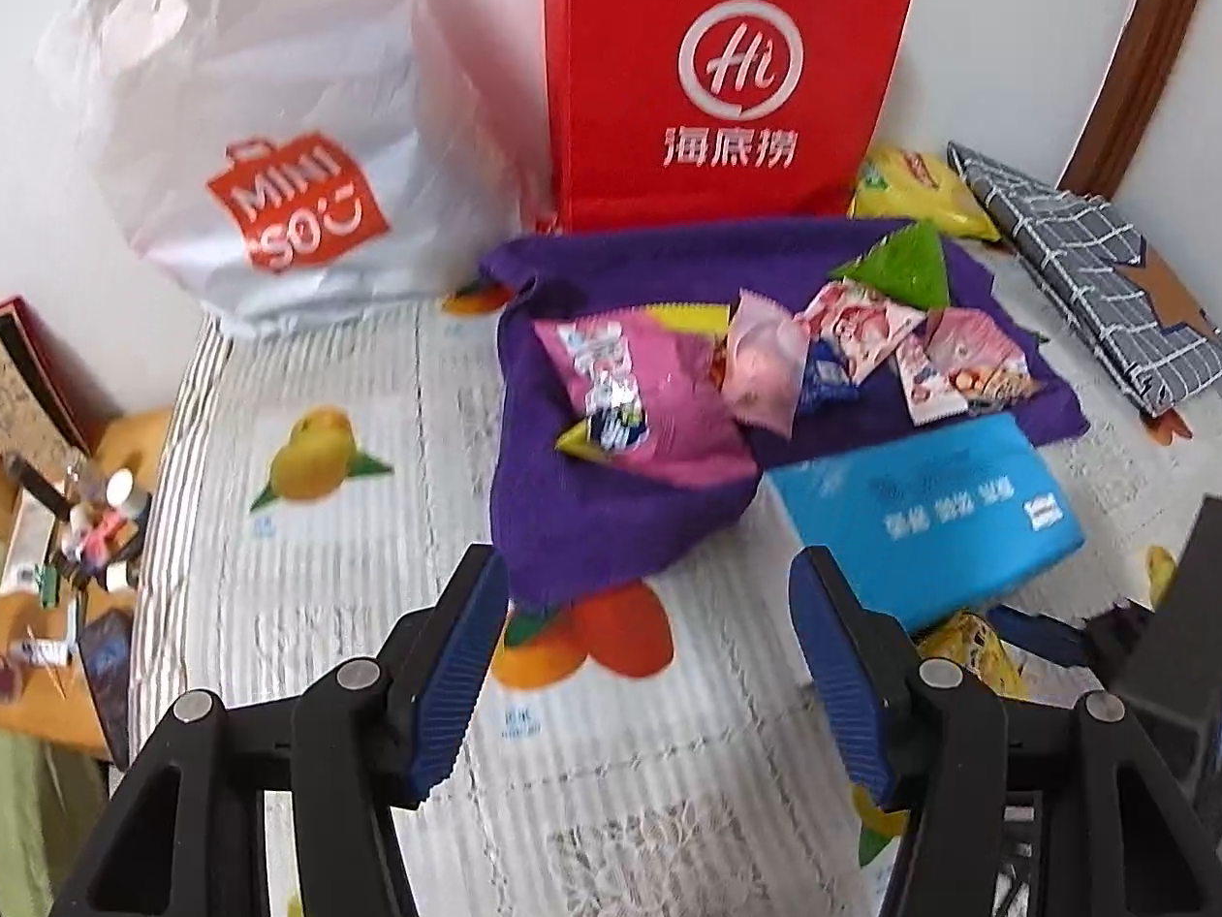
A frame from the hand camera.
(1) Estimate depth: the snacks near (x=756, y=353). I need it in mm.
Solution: 311 mm
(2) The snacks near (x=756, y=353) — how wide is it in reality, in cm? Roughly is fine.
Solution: 4 cm
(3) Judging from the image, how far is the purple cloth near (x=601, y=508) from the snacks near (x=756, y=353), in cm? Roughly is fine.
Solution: 12 cm
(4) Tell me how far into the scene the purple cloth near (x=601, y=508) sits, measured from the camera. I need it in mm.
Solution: 252 mm
